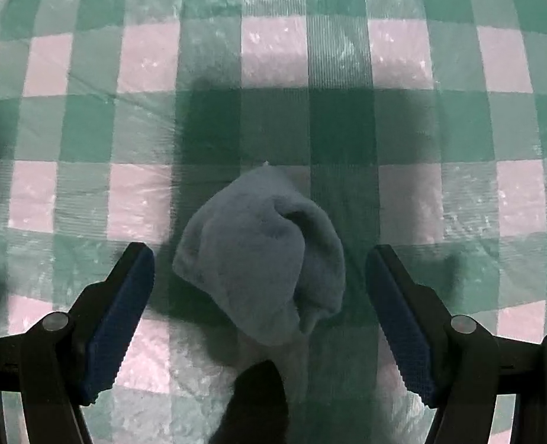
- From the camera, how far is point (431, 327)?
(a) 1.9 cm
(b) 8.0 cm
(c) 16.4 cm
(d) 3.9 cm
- b
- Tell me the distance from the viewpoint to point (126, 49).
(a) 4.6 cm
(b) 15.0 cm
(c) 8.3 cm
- b
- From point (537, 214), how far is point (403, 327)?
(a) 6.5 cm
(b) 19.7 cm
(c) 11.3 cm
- c
